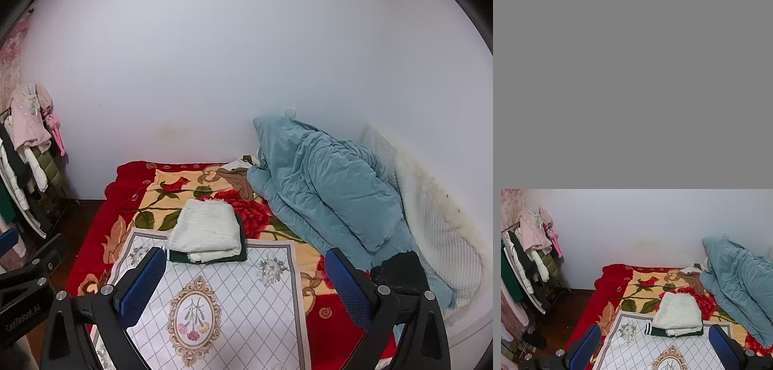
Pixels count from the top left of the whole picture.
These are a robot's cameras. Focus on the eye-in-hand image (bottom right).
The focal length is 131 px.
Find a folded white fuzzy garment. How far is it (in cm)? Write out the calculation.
Location: (677, 312)
Edge pixels: (655, 313), (701, 316)
Size in the image = √((701 − 655)² + (316 − 313)²) = 46 px
Real size ≈ 28.2 cm
Depth = focal length × real size ÷ size in the image = 131 × 28.2 ÷ 46 = 80.3 cm
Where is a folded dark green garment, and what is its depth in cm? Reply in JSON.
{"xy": [658, 331], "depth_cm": 77.5}
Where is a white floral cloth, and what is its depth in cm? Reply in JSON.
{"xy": [653, 359], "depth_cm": 66.0}
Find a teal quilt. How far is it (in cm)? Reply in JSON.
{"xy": [745, 286], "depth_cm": 82.6}
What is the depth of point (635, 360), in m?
0.655
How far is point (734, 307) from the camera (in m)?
0.856
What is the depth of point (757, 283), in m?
0.718
